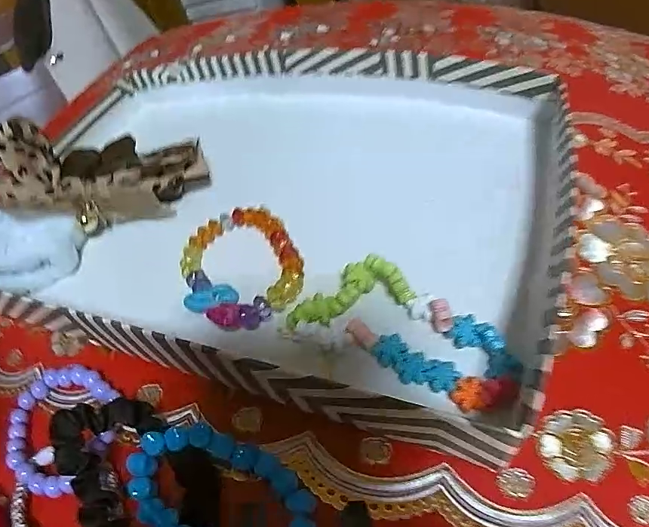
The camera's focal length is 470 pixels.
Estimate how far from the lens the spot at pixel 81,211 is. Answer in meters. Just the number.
0.25

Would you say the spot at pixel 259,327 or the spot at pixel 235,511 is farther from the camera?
spot at pixel 259,327

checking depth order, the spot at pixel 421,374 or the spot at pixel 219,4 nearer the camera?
spot at pixel 421,374

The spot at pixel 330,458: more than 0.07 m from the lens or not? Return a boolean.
True

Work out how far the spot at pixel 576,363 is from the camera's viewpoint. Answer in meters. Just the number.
0.16

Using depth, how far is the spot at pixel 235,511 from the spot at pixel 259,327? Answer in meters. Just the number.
0.07

